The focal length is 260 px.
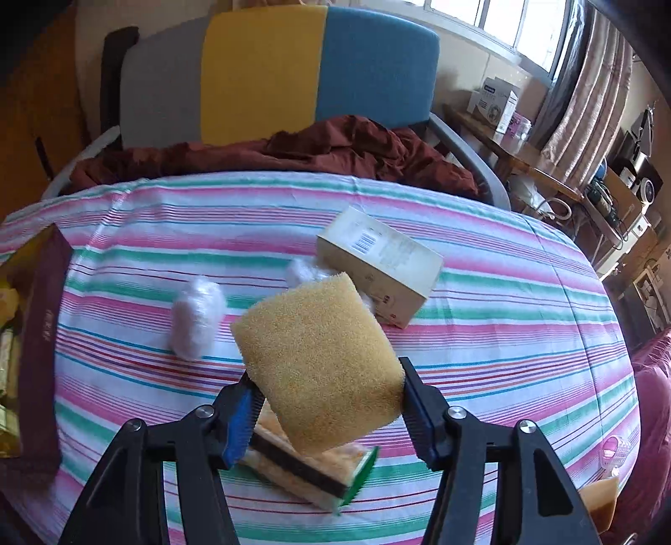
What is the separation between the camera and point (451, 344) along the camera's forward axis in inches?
8.35

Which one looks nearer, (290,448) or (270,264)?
(290,448)

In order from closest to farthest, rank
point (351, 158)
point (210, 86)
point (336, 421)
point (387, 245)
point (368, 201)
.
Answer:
point (336, 421) → point (387, 245) → point (368, 201) → point (351, 158) → point (210, 86)

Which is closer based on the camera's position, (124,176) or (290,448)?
(290,448)

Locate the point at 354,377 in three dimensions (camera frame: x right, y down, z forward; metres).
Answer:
(0.009, 0.031, 0.091)

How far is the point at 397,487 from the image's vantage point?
139 millimetres

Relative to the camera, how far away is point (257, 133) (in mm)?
694

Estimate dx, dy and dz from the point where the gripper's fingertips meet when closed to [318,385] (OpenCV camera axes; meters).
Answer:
(-0.005, -0.003, -0.041)

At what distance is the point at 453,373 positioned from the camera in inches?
7.73

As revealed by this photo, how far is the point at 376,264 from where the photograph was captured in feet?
0.613

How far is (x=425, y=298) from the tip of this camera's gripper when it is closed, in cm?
8.7

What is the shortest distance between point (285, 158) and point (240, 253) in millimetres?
257

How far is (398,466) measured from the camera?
5.88 inches

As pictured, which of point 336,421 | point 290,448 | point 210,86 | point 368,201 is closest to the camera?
point 336,421

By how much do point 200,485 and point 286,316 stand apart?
6.8 cm

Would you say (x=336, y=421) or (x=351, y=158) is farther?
(x=351, y=158)

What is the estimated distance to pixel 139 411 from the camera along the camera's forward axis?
14.1cm

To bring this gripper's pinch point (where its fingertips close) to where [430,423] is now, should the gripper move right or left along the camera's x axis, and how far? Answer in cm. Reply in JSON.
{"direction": "right", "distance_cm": 3.1}

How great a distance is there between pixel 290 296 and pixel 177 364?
134mm

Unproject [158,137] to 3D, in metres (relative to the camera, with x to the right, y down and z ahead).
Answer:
(-0.613, -0.555, 0.641)

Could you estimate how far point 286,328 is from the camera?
0.096 meters

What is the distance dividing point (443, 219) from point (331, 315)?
285mm

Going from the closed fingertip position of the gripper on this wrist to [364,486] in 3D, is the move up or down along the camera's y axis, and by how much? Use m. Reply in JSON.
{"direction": "down", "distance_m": 0.097}

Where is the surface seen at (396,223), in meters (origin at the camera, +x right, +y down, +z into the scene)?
(0.079, -0.082, 0.294)

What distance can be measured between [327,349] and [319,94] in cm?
81.4

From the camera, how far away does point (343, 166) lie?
417 mm

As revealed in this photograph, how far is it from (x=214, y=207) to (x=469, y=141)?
123.4 centimetres
